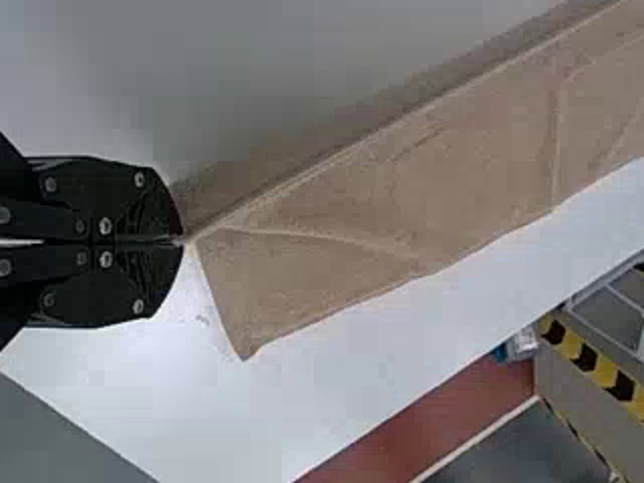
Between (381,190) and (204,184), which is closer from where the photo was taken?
(204,184)

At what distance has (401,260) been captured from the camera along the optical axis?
44.5 cm

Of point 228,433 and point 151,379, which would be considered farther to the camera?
point 228,433

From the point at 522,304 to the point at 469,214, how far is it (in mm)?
216

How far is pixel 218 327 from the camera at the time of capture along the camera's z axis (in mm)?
392

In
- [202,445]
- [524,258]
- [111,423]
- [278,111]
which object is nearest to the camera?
[278,111]

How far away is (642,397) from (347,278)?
2108 millimetres

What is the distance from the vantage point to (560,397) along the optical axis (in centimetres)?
249.1

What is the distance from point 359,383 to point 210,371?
0.192 m

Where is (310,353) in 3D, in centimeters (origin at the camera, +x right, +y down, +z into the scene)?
(-1.2, 11.8, 46.1)

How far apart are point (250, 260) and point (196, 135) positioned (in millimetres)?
112

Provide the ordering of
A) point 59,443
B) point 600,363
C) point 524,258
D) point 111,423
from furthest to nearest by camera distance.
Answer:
point 600,363 > point 59,443 > point 524,258 > point 111,423

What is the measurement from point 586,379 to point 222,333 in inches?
90.78

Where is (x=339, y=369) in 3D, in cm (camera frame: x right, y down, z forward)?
(1.9, 14.4, 49.4)

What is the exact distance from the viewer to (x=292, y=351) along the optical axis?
446mm

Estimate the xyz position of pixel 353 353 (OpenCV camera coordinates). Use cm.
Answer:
(3.5, 12.5, 49.0)

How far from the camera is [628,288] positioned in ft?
7.375

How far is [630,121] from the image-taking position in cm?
48.7

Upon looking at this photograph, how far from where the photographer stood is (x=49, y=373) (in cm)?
34.3

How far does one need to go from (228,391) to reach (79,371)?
14.0cm

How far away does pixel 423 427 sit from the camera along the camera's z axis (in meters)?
2.418

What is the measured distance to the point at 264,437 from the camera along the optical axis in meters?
0.499
